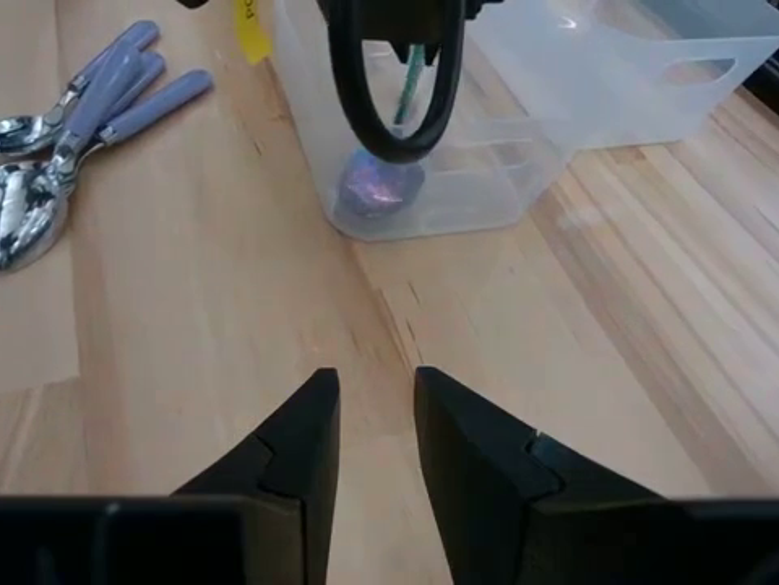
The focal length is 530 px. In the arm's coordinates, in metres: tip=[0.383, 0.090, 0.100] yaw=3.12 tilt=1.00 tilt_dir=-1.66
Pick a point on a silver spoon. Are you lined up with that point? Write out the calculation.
Silver spoon: at (18, 135)
Where the gripper would land if it went straight down: (329, 521)
Gap right in the picture ≈ -0.174 m
Gap up in the picture ≈ 0.186 m
Picture right, in the arm's axes = (cos(yaw), sin(yaw)) = (cos(3.12), sin(3.12)) = (-1.000, 0.022)
Picture up, in the arm's axes = (-sin(yaw), cos(yaw)) = (-0.022, -1.000)
Move = gap right · picture right + gap up · picture up = -0.174 · (-1.000, 0.022) + 0.186 · (-0.022, -1.000) = (0.170, -0.190) m
Target = tip + move = (0.383, 0.090) + (0.170, -0.190) = (0.553, -0.100) m
Length of the move = √(0.170² + (-0.190)²) = 0.255 m
Lined up (within 0.02 m)? 0.255 ≥ 0.02, so no
